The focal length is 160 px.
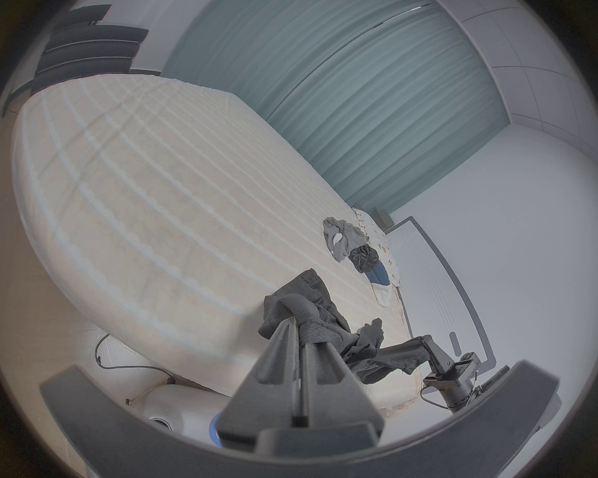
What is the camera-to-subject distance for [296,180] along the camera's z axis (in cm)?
80.0

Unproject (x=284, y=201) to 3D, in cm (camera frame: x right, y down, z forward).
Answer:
(-5.1, -13.5, 57.3)

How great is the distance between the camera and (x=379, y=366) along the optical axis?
0.693 feet

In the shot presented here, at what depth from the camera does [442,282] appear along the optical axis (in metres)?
0.863

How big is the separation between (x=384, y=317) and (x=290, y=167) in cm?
92.6

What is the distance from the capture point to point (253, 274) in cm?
31.2

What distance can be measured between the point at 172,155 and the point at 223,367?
1.447 ft

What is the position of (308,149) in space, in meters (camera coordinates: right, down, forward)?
(0.103, -0.891, 1.478)

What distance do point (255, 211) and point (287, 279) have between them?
0.639ft

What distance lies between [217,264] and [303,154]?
155.3cm

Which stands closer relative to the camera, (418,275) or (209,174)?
(209,174)

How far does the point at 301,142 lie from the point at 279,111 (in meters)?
0.371

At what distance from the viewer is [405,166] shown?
144.6 cm

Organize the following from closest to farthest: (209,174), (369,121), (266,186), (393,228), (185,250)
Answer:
(185,250) → (209,174) → (266,186) → (369,121) → (393,228)

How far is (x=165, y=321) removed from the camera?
0.159m

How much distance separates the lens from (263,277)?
1.068ft

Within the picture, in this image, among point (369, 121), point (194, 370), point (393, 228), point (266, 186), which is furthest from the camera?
point (393, 228)

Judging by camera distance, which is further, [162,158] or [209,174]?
[209,174]

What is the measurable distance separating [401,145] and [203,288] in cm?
190.9

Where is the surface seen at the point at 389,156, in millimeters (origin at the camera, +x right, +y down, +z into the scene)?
(929, -839, 1411)

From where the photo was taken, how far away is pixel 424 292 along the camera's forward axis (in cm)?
93.3

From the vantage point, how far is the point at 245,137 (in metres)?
0.645

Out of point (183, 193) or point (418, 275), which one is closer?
point (183, 193)
